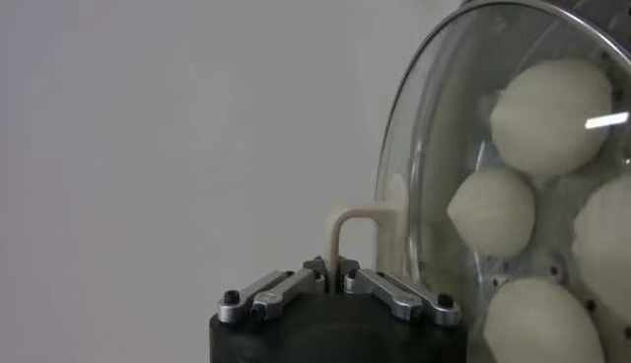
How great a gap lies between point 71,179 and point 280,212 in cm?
33.3

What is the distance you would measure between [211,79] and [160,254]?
0.281m

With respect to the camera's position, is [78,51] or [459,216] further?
[78,51]

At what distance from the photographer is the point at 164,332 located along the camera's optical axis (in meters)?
0.509

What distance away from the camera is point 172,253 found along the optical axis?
499 mm

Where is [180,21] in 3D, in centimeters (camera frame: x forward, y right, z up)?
(49.6, -21.0, 24.9)

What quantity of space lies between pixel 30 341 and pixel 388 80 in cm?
70.5

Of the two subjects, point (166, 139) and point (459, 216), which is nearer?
point (459, 216)

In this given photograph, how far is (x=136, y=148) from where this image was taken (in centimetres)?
50.4

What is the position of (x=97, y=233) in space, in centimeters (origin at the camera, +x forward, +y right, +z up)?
(50.4, -34.5, -7.9)

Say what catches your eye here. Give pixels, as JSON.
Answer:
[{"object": "glass", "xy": [434, 148]}]

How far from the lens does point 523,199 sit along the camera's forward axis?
0.848 ft

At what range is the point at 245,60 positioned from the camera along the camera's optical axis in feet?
1.589

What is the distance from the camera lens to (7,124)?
509mm

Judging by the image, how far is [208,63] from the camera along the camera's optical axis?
1.608 feet

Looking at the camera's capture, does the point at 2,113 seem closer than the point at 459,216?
No

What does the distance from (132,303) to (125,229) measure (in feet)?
0.384

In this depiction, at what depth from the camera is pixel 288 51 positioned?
48.3 centimetres
